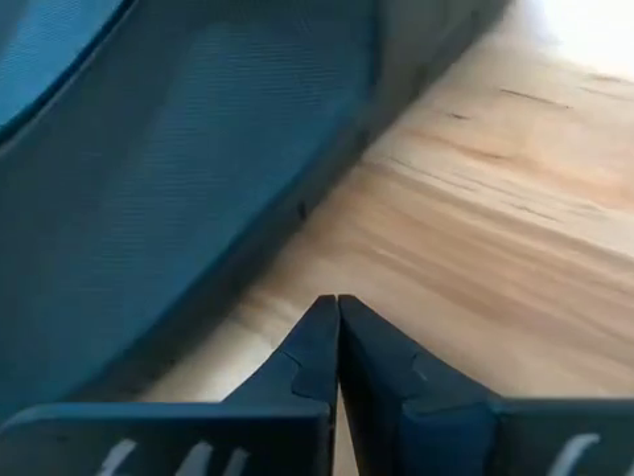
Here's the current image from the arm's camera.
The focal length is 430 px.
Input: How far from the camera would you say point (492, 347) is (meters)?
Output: Approximately 0.103 m.
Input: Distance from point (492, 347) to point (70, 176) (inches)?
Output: Approximately 5.4 in.
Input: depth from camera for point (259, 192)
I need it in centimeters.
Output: Approximately 12.0 cm.
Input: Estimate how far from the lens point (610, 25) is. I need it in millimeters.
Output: Approximately 132 mm.
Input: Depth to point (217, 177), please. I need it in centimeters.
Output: Approximately 12.5 cm.
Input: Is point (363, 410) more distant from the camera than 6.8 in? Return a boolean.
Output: False
